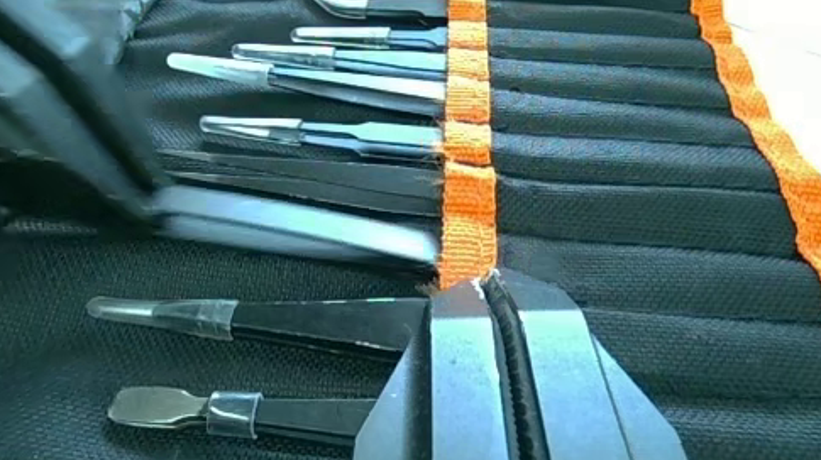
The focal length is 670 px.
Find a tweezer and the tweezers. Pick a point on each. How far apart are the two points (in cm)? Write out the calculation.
Tweezer: at (417, 97), depth ≈ 15.0 cm
Tweezers: at (373, 139), depth ≈ 14.1 cm
Gap in the image plane ≈ 1.5 cm
Depth gap = 15.0 - 14.1 = 0.9 cm
Total distance = sqrt(gap in the image plane^2 + depth gap^2) = sqrt(1.5^2 + 0.9^2) = 1.7 cm
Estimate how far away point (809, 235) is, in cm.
12.9
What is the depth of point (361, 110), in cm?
15.0
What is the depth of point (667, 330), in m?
0.12
